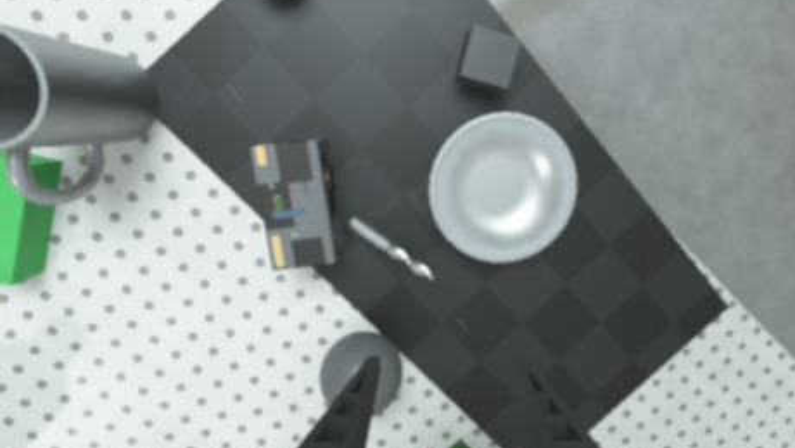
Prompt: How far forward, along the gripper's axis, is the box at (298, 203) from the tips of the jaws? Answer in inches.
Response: 7.5 in

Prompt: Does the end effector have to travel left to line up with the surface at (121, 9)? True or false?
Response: True

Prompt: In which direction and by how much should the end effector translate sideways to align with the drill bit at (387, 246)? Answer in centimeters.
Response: 4.8 cm left

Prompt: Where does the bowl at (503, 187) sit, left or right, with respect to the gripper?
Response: Right

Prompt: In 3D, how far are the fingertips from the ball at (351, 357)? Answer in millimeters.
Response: 242 mm

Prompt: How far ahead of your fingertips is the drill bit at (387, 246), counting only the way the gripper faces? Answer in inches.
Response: 9.7 in

